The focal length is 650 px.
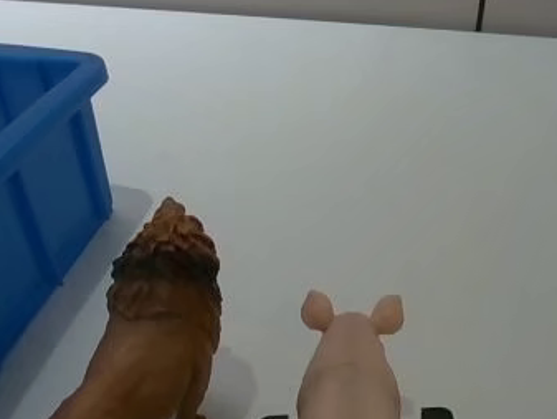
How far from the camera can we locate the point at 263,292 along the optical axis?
0.902 feet

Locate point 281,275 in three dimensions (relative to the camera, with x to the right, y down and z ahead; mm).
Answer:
(2, 29, 283)

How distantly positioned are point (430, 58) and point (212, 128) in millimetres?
172

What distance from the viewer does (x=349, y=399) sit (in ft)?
0.525

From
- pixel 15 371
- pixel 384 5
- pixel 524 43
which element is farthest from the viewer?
pixel 384 5

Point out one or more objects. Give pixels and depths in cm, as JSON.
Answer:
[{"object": "brown shaggy-maned doll", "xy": [144, 370], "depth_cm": 17.7}]

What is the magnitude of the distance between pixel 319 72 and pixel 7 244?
264 mm

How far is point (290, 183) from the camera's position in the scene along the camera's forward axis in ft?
1.122

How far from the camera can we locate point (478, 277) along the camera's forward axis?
0.904 ft

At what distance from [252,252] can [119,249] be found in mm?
60

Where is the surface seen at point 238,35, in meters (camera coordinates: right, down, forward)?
(-0.028, -0.128, 0.504)

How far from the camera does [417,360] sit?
0.239 metres

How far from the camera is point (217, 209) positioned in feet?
1.069

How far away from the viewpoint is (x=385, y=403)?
0.160 metres

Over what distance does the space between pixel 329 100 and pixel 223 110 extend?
0.066 m

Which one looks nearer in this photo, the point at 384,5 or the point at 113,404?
the point at 113,404

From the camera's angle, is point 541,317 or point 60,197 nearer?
point 541,317

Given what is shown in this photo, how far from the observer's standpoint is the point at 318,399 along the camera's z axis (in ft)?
0.536
